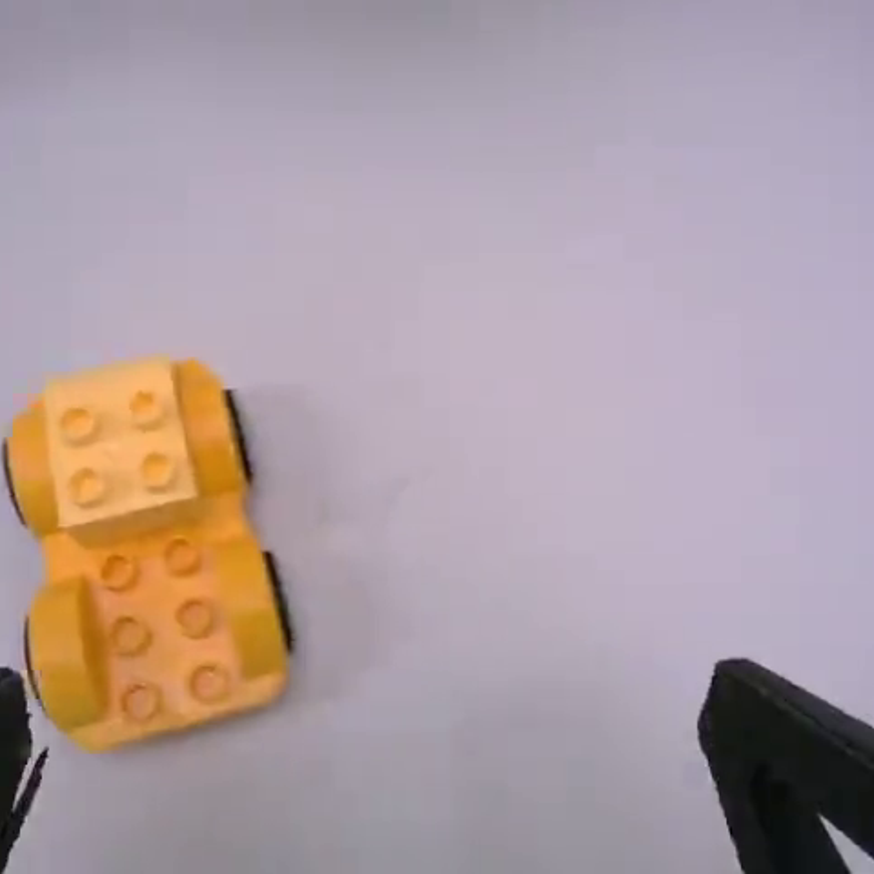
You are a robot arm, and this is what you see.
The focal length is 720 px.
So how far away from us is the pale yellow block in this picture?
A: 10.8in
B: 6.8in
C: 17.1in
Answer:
B
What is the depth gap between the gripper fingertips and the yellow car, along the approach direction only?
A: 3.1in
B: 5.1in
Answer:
A
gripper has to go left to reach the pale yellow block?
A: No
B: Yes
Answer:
B
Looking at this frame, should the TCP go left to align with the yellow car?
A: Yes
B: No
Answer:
A
